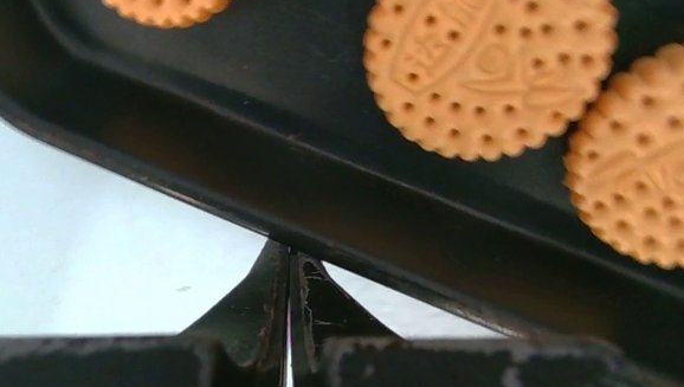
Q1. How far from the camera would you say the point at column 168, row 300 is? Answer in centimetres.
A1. around 17.5cm

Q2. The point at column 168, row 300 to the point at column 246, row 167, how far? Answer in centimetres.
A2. around 7.6cm

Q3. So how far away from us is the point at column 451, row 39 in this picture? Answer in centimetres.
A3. around 10.5cm

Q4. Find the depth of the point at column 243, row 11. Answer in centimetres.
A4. around 11.9cm

